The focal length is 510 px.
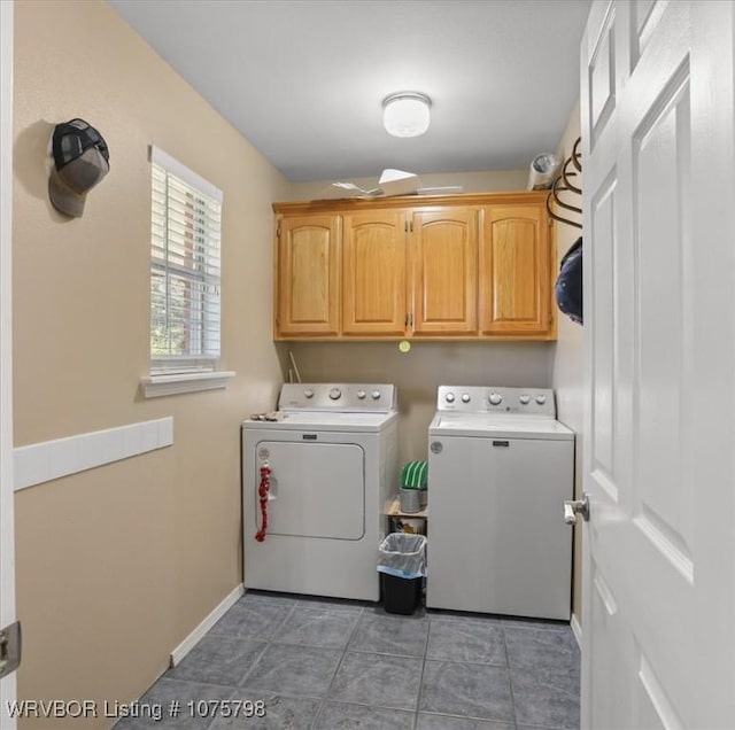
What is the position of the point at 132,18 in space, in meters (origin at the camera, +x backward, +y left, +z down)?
(-1.83, 0.85, -1.25)

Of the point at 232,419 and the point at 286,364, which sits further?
the point at 286,364

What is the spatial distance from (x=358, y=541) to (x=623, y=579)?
1.92 meters

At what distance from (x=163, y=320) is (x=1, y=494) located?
1.58 meters

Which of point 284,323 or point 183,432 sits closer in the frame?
point 183,432

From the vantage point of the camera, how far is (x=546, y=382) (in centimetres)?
329

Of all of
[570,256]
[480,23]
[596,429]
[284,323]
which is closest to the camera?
[596,429]

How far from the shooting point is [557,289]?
1.58 metres

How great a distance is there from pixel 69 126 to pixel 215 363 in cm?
124

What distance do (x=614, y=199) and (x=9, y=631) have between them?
3.89 ft

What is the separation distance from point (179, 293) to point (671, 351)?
77.7 inches

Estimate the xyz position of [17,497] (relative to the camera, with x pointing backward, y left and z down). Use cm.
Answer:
(-137, 95, 36)

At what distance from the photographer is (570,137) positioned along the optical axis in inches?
99.8

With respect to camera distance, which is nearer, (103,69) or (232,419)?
(103,69)

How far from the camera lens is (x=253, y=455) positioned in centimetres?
278

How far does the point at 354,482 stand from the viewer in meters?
2.69

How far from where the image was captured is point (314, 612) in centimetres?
259

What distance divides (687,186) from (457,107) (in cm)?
211

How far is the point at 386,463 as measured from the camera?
291 cm

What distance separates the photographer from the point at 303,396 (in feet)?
10.9

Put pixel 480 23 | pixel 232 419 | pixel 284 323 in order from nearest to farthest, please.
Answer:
pixel 480 23, pixel 232 419, pixel 284 323

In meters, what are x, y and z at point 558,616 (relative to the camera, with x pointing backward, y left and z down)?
(-2.48, -0.94, 1.24)

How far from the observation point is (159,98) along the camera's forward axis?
2.03 meters
